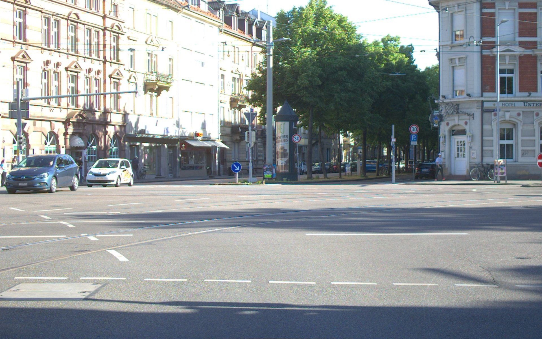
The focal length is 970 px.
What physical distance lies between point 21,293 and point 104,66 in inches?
2509

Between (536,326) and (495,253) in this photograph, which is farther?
(495,253)

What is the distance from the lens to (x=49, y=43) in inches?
2534

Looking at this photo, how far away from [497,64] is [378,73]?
500 inches

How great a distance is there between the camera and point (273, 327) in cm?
827

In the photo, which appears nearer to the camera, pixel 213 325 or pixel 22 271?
pixel 213 325

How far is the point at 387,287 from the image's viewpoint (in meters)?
10.8

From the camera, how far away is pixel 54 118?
64.9 metres

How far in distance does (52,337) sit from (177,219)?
12782mm

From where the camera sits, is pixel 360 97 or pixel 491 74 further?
pixel 360 97

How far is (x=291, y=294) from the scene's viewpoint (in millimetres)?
10124

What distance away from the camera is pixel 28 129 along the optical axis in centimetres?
5816

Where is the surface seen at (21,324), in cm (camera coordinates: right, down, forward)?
(-206, 131, 803)

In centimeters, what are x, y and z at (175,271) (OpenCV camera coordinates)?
(-114, 128, 1184)

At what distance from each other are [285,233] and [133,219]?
4.34m

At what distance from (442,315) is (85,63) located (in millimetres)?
62425

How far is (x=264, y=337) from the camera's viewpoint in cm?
781

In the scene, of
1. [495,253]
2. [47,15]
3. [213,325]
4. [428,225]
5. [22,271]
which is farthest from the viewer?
[47,15]

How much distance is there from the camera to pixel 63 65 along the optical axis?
218ft

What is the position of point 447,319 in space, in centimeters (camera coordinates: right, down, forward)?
(164, 140, 891)

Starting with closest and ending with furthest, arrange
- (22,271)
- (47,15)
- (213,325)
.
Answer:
(213,325) < (22,271) < (47,15)

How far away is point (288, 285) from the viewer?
35.5 feet

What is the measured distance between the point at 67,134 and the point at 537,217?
49719 millimetres
